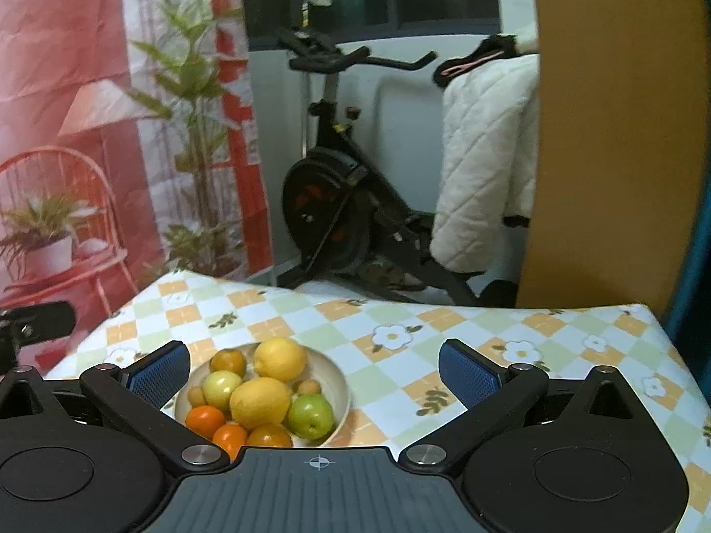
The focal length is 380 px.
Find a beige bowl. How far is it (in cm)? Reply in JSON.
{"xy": [322, 370], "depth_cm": 44.2}
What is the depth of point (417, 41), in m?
1.184
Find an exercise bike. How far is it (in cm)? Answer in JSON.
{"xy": [345, 215], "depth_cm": 137.9}
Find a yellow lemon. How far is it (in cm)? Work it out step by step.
Location: (276, 358)
Opposite edges: (254, 352), (306, 364)
Size in pixels = sqrt((306 - 254)^2 + (364 - 352)^2) = 53 px
True size ≈ 6.0 cm
Depth = focal length * true size / size in pixels = 380 * 6.0 / 53 = 43.0 cm
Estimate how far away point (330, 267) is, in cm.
155.9
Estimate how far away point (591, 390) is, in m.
0.066
